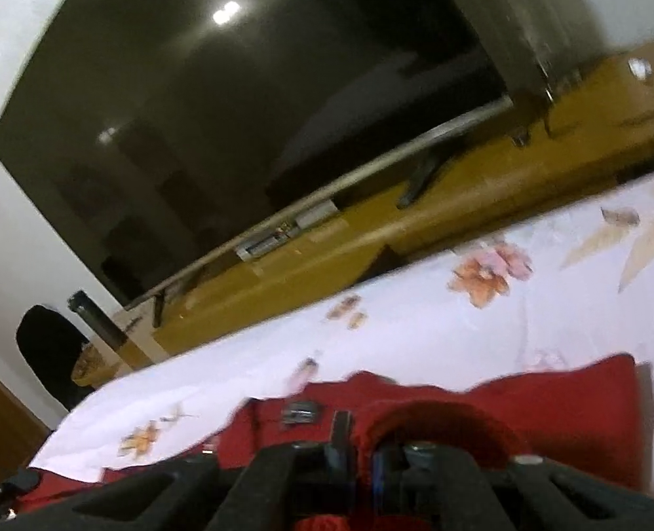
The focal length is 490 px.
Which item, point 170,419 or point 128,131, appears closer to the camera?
point 170,419

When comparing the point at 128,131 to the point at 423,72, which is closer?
the point at 423,72

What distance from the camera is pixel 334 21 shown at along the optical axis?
72.5 cm

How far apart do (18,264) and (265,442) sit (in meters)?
2.152

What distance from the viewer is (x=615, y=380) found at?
0.187 m

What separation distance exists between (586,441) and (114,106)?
1062 millimetres

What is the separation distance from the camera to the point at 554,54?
766 millimetres

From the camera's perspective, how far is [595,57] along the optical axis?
2.667 feet

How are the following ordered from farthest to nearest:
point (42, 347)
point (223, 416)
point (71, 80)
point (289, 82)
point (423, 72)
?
point (42, 347), point (71, 80), point (289, 82), point (423, 72), point (223, 416)

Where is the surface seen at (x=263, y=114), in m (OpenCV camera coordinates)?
(-0.121, -0.281, 0.873)

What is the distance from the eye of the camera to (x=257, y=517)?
0.067 meters

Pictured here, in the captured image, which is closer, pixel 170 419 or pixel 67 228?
pixel 170 419

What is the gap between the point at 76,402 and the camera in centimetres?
223.7

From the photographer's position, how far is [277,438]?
1.082ft

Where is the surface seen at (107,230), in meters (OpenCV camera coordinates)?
(-0.585, -0.104, 1.212)

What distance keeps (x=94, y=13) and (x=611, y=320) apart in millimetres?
1029

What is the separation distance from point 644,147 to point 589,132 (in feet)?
0.347

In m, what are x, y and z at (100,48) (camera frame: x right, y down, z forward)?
(-0.477, -0.462, 0.874)

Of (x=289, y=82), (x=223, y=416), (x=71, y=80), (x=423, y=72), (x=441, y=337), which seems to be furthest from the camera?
(x=71, y=80)

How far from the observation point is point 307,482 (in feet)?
0.309

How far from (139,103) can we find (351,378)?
84.8 centimetres

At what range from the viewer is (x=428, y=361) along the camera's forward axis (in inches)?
12.04

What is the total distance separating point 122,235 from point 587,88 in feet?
3.660
